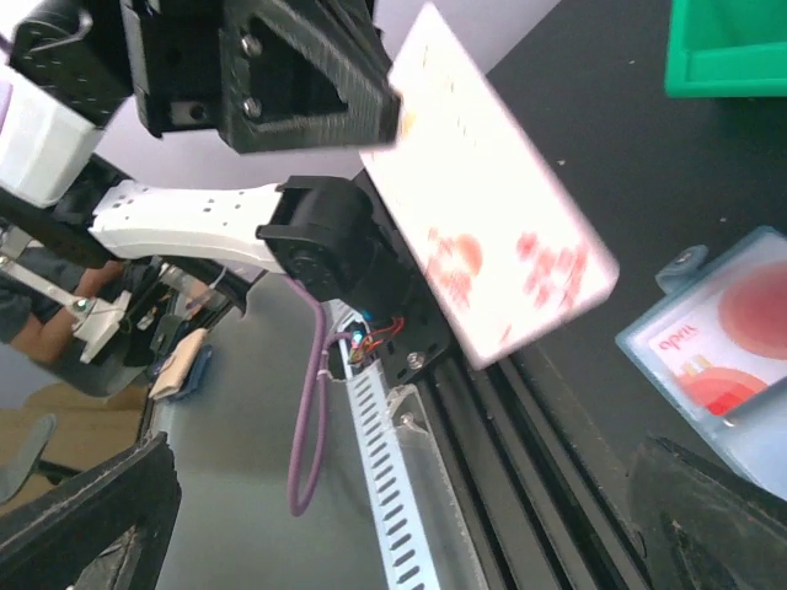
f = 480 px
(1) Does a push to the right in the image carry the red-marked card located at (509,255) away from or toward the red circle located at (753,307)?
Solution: Toward
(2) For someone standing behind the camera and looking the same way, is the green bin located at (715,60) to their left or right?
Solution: Right
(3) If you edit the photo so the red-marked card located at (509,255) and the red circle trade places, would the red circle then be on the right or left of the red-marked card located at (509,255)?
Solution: Left
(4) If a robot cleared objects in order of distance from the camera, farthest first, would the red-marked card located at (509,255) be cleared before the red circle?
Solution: No
